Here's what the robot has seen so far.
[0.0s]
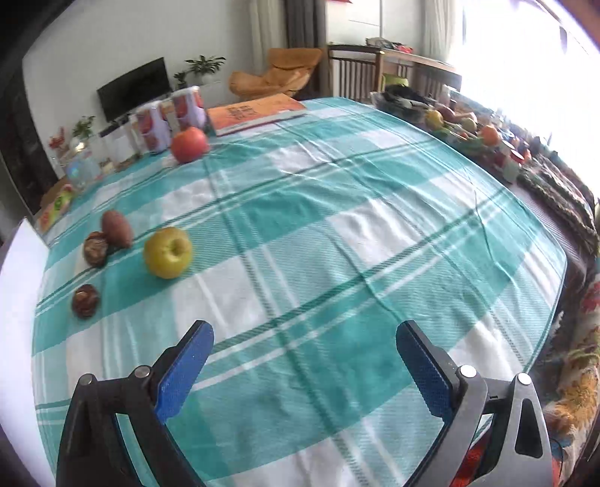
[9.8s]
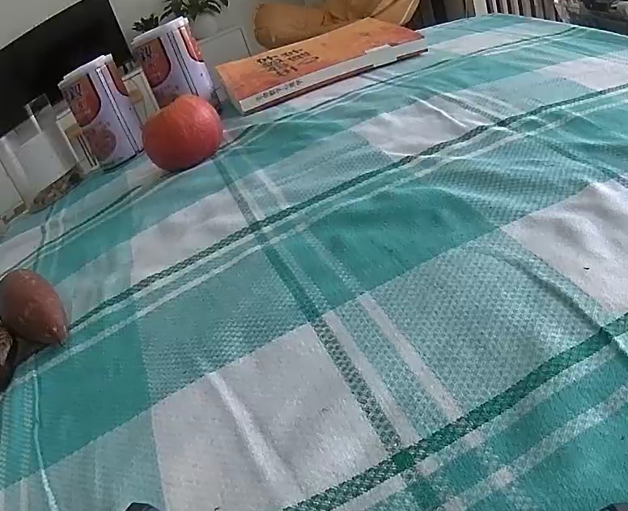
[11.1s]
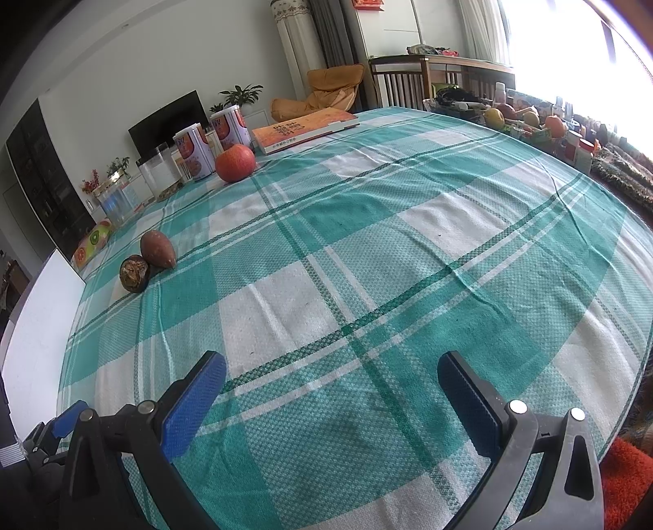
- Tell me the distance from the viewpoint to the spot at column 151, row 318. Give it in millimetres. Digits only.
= 199
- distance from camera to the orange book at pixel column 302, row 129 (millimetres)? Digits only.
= 441
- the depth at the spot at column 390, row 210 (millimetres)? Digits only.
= 224
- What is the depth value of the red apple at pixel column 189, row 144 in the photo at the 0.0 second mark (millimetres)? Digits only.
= 318
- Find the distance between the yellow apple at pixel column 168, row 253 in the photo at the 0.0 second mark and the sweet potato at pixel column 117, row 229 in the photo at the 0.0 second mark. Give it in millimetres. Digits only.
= 121
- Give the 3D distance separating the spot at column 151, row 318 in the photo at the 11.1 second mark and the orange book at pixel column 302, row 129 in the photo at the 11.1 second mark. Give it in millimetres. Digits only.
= 437
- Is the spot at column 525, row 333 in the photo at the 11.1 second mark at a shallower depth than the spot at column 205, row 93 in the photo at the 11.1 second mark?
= yes
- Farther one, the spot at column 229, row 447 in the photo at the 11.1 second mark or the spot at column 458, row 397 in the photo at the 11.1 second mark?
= spot at column 229, row 447 in the photo at the 11.1 second mark
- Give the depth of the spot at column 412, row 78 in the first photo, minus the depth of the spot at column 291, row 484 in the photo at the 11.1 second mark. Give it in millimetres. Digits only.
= 2017
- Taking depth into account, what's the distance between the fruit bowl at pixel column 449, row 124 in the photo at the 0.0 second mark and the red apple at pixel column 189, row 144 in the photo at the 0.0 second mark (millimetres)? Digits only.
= 695
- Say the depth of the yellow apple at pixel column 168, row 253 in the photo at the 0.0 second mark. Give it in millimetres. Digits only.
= 172
